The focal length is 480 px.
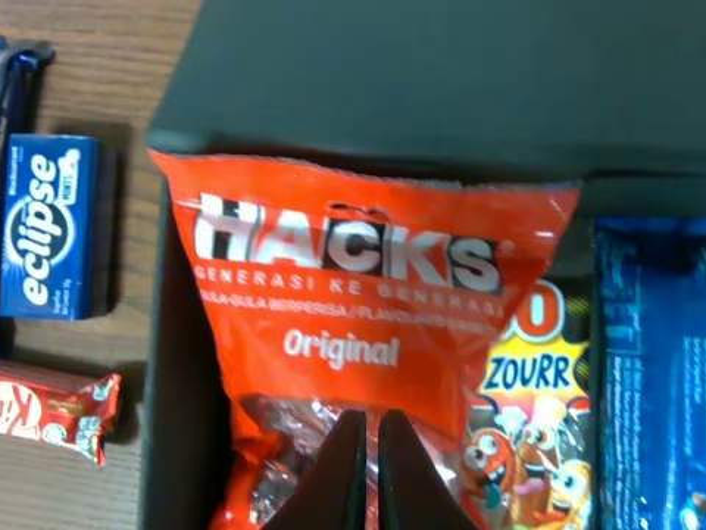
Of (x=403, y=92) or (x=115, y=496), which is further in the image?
(x=115, y=496)

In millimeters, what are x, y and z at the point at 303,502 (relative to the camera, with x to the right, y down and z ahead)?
(-6, 30, 60)

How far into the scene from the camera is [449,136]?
0.12 metres

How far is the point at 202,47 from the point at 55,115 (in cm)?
12.2

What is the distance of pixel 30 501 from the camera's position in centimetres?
22.2

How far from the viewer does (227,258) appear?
0.429ft

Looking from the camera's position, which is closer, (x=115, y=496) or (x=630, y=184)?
(x=630, y=184)

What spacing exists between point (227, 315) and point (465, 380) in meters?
0.07

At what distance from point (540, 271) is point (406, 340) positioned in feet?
0.14

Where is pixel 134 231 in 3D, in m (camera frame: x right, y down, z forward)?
(-0.099, -0.015, 0.220)

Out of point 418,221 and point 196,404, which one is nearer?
point 418,221

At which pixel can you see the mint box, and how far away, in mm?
[49,221], 201 mm

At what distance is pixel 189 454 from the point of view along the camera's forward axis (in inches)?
5.95

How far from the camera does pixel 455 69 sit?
0.448ft

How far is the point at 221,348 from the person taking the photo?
13.6 centimetres

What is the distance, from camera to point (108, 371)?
0.720ft

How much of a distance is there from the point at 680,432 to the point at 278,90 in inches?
6.53

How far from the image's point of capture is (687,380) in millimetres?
152
